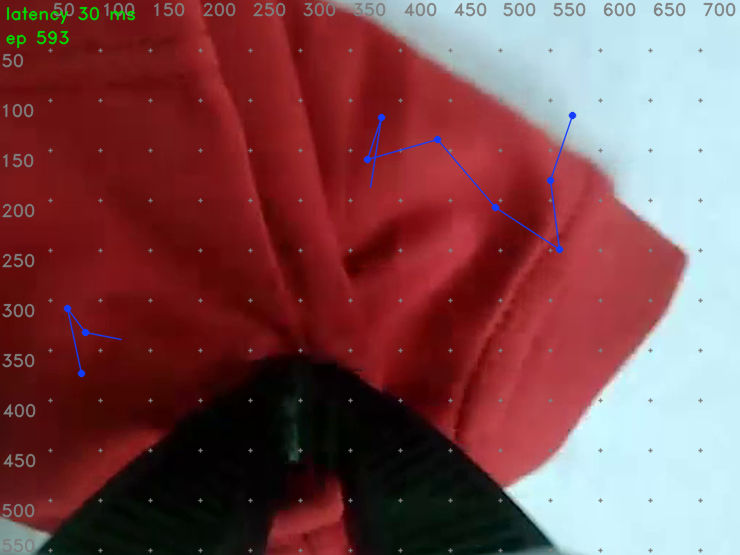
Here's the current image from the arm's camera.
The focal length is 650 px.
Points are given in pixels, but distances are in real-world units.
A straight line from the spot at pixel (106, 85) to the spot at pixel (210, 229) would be 28 mm long.
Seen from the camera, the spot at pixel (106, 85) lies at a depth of 105 mm.
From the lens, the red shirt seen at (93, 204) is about 109 mm away.
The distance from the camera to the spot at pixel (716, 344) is 143 mm.
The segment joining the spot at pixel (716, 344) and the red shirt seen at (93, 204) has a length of 128 mm.
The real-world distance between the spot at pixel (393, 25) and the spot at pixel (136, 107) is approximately 48 mm.
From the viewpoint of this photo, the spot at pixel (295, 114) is 110 mm away.
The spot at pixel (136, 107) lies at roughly 106 mm from the camera.
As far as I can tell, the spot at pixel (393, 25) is 119 mm from the camera.
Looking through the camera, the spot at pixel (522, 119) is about 116 mm away.
